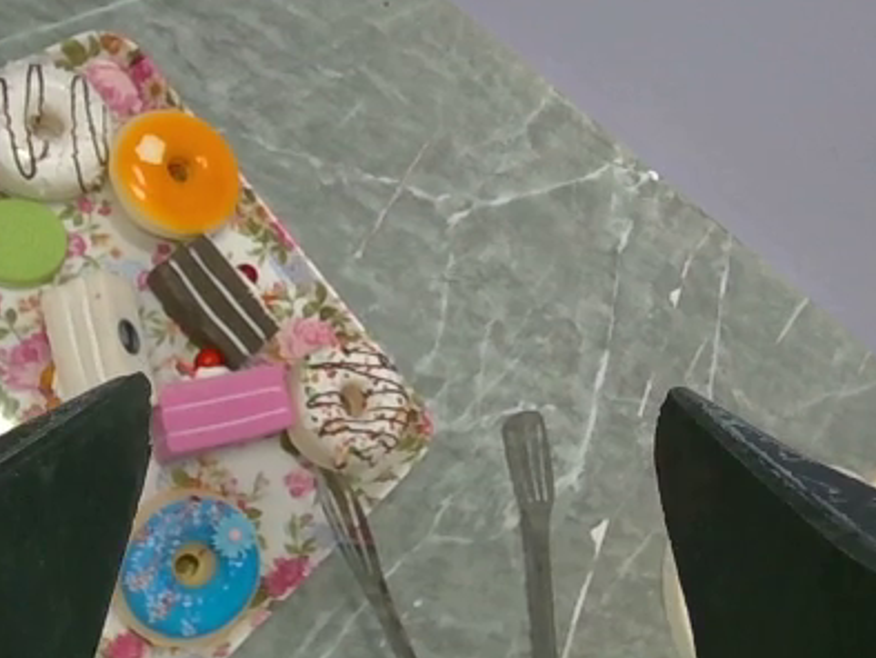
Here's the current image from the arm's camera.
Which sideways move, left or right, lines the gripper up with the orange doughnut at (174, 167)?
Left.
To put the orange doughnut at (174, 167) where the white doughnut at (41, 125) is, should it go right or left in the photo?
Left.
